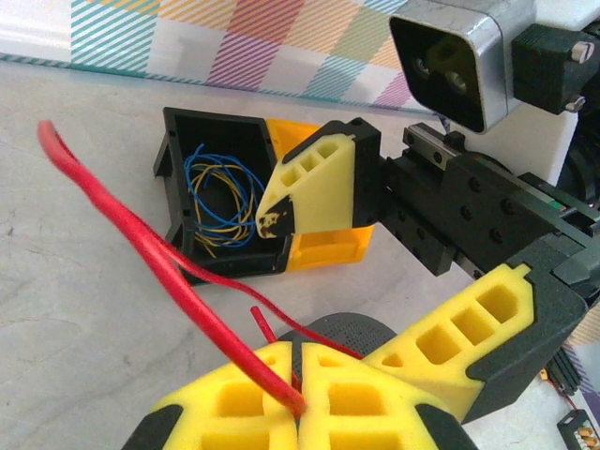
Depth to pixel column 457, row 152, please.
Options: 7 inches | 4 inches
7 inches
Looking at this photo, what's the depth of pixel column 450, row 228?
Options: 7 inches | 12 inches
7 inches
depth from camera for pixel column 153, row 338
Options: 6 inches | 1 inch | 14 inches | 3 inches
14 inches
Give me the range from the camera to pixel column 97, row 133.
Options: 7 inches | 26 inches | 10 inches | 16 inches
16 inches
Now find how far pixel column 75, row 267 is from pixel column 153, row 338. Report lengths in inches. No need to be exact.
4 inches
